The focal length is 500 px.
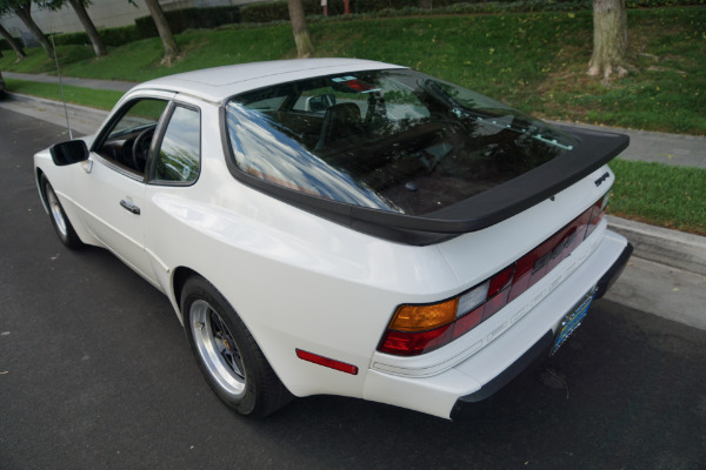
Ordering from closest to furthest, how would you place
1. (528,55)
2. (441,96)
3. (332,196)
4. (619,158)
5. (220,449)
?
(332,196)
(220,449)
(441,96)
(619,158)
(528,55)

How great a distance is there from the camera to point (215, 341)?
268 cm

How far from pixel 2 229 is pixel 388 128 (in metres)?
4.76

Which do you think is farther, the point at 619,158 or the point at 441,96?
the point at 619,158

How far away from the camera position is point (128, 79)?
1727cm

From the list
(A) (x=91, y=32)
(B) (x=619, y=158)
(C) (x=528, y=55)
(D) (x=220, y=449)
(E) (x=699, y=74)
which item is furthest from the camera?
(A) (x=91, y=32)

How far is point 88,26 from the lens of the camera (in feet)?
73.2

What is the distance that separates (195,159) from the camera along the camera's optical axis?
2.48 meters

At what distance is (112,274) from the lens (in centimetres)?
416

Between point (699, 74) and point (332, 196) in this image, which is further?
point (699, 74)

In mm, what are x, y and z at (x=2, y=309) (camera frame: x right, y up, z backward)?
(-2601, -555, -3725)

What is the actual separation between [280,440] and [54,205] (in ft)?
11.2

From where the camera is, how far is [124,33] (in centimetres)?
2694

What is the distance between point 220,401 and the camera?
2.68 meters

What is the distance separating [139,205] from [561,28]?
9361 millimetres

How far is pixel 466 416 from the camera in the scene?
1.79 meters

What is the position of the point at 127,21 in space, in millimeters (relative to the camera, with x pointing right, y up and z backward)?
(-14011, 13279, -31172)

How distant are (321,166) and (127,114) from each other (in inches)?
74.5

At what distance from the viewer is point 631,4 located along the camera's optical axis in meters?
10.2

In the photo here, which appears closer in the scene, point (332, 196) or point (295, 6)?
point (332, 196)

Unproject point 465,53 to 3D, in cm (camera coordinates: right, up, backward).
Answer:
(230, 371, -1024)

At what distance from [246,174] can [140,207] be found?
0.98 metres

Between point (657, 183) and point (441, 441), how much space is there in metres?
3.65
